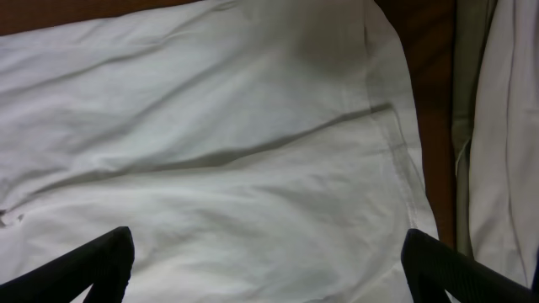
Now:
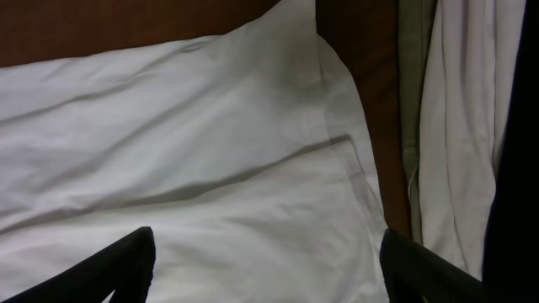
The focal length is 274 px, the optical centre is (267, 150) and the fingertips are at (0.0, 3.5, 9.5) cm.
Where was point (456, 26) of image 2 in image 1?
out of view
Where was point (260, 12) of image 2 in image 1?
out of view
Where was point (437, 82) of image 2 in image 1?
[503, 44]
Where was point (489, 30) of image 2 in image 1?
out of view
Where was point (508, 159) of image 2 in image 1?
out of view
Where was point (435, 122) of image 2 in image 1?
[496, 90]
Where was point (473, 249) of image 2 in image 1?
[529, 233]
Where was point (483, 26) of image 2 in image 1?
out of view
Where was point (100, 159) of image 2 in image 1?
[132, 122]
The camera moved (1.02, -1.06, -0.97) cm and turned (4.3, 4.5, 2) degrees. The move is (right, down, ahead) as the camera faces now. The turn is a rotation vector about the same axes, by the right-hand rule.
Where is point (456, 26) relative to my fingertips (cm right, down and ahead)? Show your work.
In image 1: out of view, so can't triangulate
Depth by eye ≈ 20.7 cm
Right of the camera ≈ 14.5 cm
Down from the camera ≈ -9.5 cm
From the fingertips = (right, down, depth) − fingertips = (14.5, -9.5, 20.7) − (0.0, 3.5, 9.5) = (14.5, -13.0, 11.2) cm
Would closing now pinch that exact spot? no
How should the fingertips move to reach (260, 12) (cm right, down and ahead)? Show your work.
In image 1: out of view, so can't triangulate
Depth by eye ≈ 24.3 cm
Right of the camera = (x − centre x) × depth ÷ focal length = (260 − 267) × 24.3 ÷ 274 = -0.6 cm
Down from the camera = (y − centre y) × depth ÷ focal length = (12 − 150) × 24.3 ÷ 274 = -12.2 cm
From the fingertips = (right, down, depth) − fingertips = (-0.6, -12.2, 24.3) − (0.0, 3.5, 9.5) = (-0.6, -15.7, 14.8) cm
Would closing now pinch that exact spot? no
